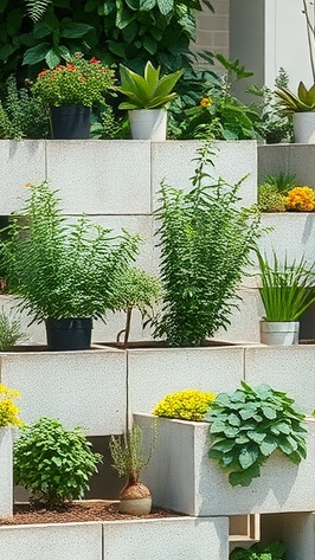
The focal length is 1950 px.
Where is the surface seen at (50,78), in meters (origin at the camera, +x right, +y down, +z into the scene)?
(-0.57, -1.06, 10.36)

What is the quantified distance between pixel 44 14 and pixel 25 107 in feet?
2.96

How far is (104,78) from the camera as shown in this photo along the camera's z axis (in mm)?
10394

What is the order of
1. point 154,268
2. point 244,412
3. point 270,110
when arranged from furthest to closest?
point 270,110, point 154,268, point 244,412

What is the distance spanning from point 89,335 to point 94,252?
0.41m

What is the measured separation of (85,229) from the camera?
31.8ft

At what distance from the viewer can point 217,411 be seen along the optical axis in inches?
345

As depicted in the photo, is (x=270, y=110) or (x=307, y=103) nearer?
(x=307, y=103)

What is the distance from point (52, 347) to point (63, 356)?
10.6 inches

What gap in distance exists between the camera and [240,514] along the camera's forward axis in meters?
8.72

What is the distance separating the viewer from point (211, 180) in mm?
10494

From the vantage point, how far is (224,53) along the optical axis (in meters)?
14.5

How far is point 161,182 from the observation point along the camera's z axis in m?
10.3

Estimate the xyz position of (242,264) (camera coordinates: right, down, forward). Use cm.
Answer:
(42, -8, 971)

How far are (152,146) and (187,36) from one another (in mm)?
1678

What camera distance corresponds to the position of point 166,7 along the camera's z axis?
11319mm

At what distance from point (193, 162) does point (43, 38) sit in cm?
150

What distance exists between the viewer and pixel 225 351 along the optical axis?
9.53 metres

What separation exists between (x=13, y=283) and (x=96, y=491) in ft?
3.98

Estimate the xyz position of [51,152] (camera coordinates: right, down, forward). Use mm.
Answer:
(-549, -661, 10134)

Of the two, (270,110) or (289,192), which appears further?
(270,110)

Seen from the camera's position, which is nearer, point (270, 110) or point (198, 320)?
point (198, 320)

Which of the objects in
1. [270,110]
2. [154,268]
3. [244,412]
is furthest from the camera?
[270,110]
